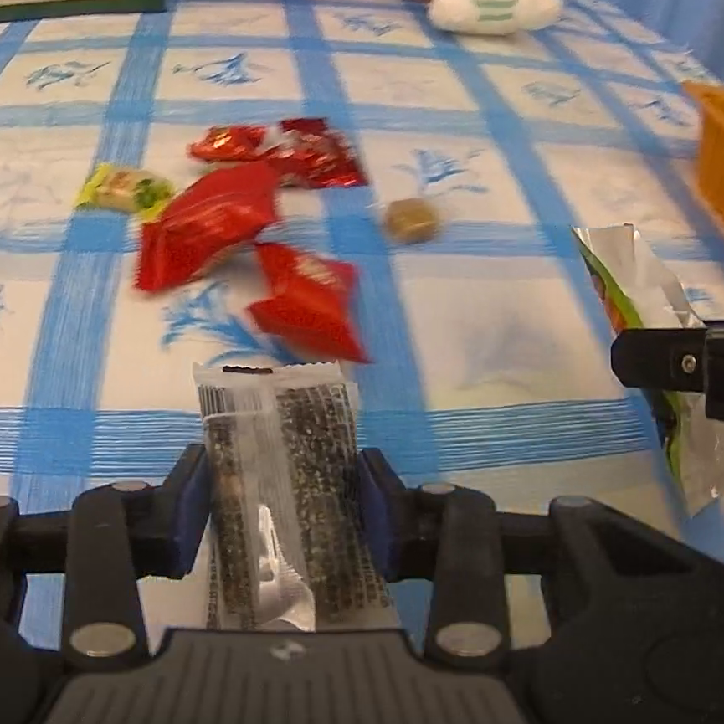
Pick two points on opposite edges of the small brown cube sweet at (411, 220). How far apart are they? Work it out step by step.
Actual size ≈ 2.9 cm
Endpoints: (383, 226), (439, 216)
Size in pixels = √((439 - 383)² + (226 - 216)²) = 57 px
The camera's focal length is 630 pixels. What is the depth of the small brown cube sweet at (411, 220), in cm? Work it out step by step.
Distance from the camera = focal length · actual size / size in pixels = 630 · 2.9 / 57 = 32.1 cm
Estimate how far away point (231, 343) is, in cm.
24.7
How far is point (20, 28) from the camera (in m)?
0.46
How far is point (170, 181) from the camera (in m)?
0.32
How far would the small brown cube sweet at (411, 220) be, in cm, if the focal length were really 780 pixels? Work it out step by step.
Distance from the camera = focal length · actual size / size in pixels = 780 · 2.9 / 57 = 39.7 cm
